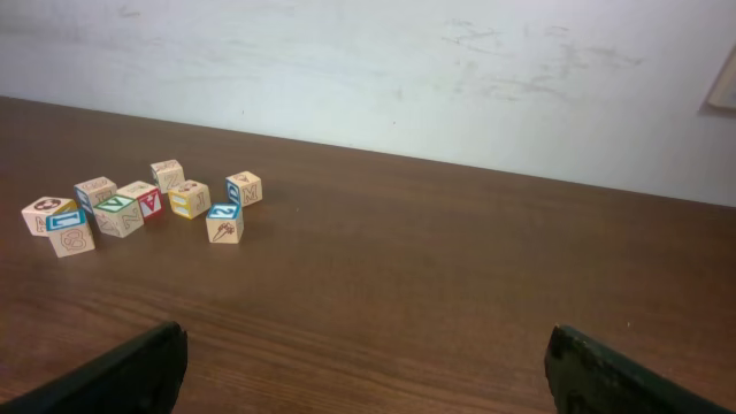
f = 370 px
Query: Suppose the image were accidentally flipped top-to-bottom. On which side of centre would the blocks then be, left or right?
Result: left
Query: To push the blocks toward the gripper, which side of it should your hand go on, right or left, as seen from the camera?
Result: left
